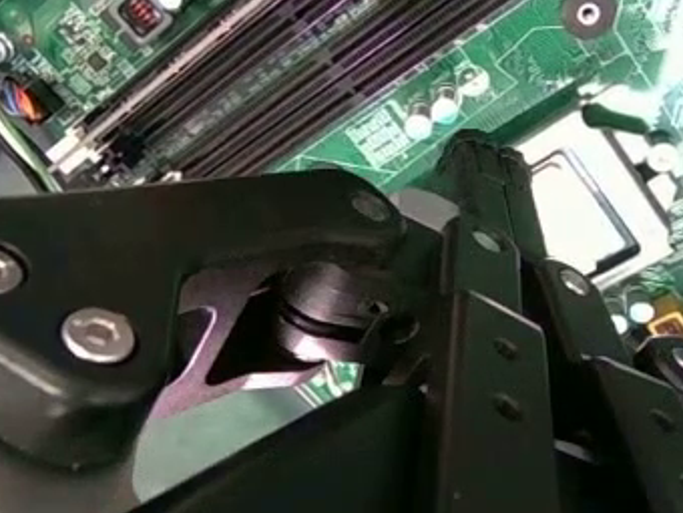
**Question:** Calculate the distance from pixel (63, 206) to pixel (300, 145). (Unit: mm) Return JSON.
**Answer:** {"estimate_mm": 112}

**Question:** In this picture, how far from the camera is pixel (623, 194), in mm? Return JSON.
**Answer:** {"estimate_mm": 186}

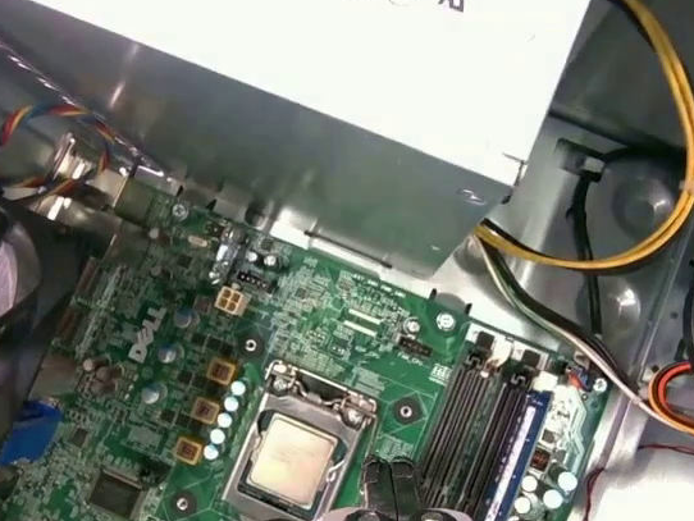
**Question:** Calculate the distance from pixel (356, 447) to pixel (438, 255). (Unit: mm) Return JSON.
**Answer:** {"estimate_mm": 97}

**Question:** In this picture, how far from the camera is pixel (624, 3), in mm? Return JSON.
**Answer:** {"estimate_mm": 154}

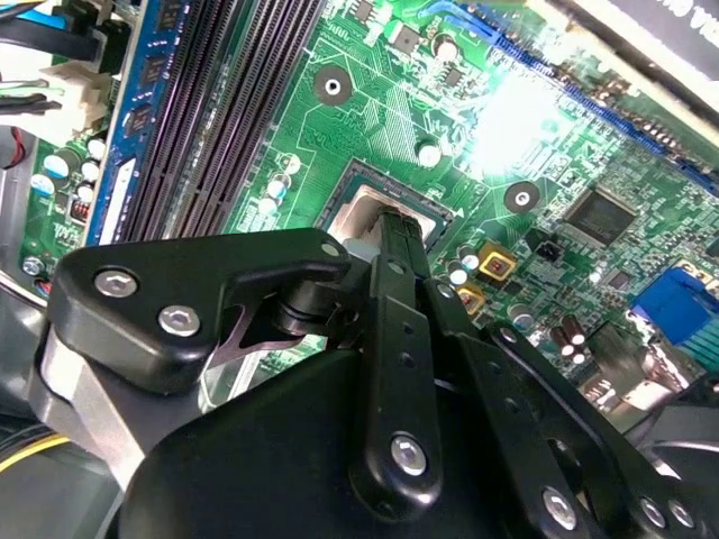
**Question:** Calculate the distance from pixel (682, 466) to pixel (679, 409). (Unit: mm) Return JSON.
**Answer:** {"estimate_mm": 18}

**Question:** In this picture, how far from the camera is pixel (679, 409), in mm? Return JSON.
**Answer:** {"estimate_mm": 132}

